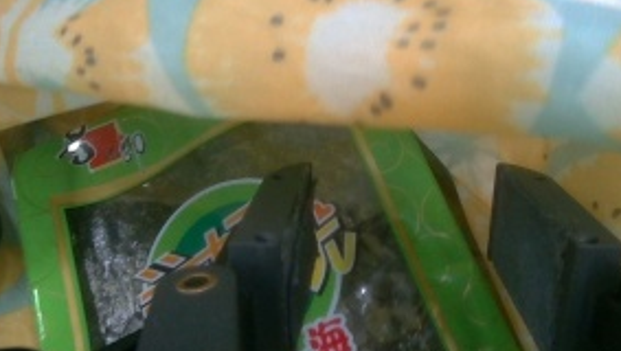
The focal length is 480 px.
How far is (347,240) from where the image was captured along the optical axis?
0.12 m

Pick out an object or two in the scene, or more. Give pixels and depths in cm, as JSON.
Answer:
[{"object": "seaweed packet", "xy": [378, 290], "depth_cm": 12.6}]

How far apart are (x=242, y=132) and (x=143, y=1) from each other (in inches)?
2.52

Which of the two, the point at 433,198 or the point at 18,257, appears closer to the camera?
the point at 433,198

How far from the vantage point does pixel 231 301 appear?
0.07m

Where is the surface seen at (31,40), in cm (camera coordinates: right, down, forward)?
(-4.6, -2.3, 8.4)

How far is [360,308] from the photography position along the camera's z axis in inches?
4.95

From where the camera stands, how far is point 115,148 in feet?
0.46

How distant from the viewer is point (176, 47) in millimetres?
74

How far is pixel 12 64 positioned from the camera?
0.09m

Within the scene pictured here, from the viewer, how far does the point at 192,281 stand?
0.07 metres

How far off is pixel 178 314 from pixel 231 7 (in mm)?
45

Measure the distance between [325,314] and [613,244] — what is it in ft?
0.25

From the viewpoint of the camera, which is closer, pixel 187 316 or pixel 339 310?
pixel 187 316

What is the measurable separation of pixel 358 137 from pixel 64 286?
0.296ft

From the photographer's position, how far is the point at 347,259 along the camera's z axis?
124 millimetres

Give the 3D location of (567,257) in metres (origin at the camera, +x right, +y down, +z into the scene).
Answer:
(0.039, 0.013, 0.069)

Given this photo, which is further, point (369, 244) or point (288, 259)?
point (369, 244)
